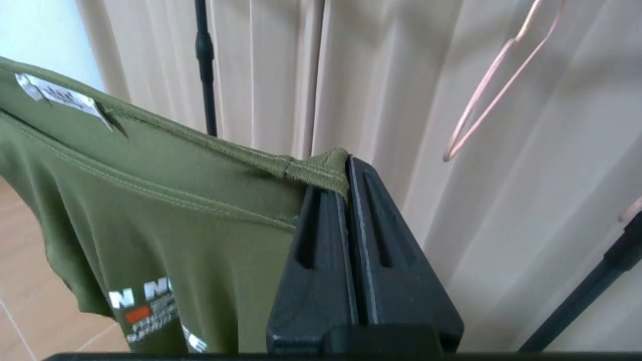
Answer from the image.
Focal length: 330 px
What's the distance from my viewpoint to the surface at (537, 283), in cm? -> approx. 74.6 cm
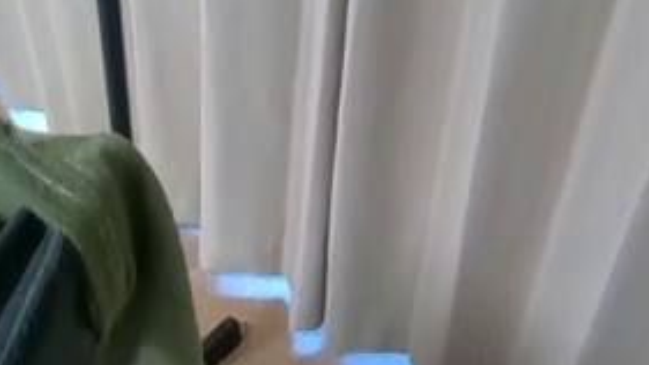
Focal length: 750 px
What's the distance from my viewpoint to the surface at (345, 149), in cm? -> approx. 93.8 cm
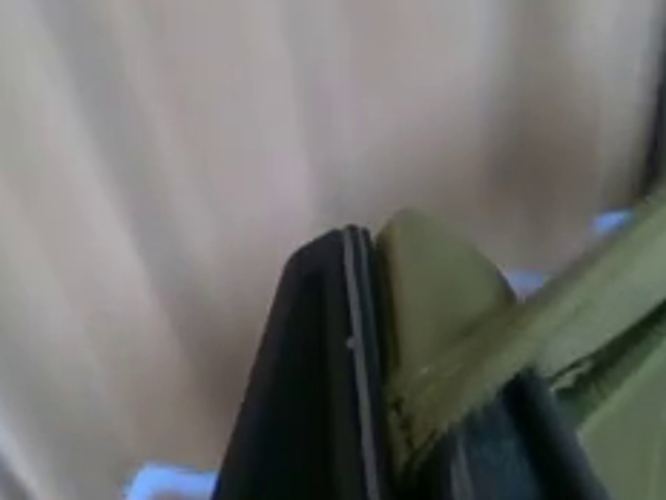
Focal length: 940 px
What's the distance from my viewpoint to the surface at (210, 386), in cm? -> approx. 104.7 cm
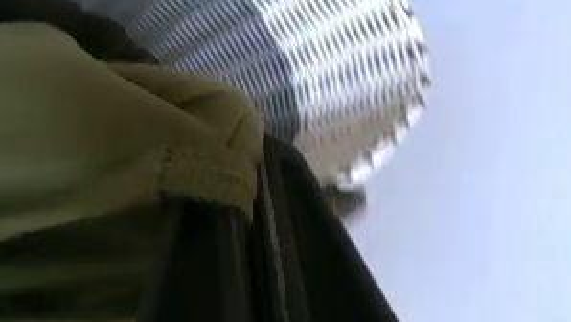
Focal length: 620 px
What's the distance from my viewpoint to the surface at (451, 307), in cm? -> approx. 78.0 cm
